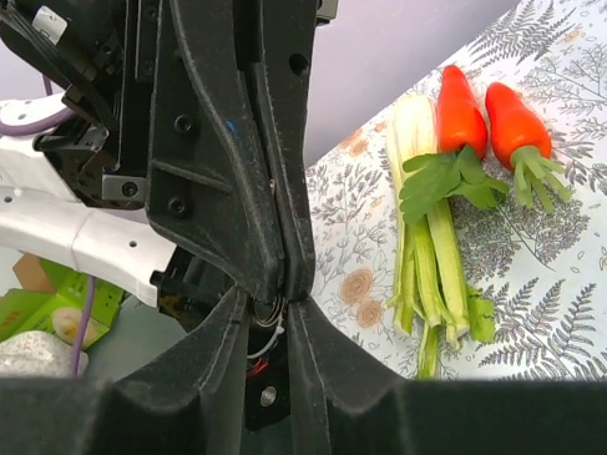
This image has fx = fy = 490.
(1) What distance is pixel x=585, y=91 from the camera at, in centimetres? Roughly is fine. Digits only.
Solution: 44
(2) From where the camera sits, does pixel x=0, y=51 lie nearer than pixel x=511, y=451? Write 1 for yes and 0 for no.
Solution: 0
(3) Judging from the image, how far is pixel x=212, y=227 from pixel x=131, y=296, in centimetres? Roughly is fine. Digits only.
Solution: 77
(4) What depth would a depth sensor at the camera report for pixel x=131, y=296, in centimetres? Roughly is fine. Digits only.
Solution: 87
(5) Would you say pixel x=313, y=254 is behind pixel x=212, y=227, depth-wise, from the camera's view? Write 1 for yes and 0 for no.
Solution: 0
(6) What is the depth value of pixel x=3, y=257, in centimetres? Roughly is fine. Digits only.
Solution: 246
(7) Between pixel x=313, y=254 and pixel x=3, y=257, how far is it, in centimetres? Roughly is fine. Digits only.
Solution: 282
